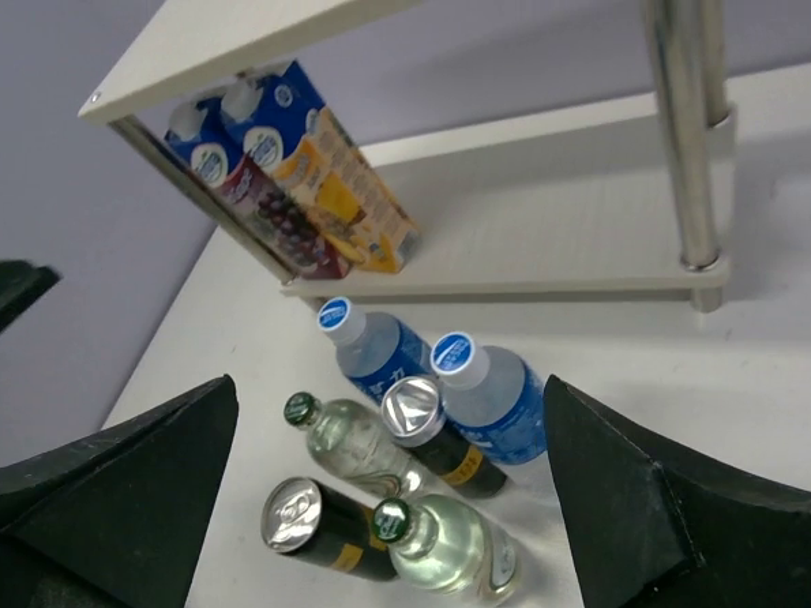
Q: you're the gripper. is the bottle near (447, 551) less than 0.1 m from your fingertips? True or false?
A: false
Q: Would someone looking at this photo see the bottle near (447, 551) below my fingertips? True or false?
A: True.
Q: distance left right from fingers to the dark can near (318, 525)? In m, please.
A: 0.058 m left or so.
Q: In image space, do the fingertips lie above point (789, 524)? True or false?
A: True.
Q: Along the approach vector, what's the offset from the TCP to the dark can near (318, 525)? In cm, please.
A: Estimated 5.0 cm.
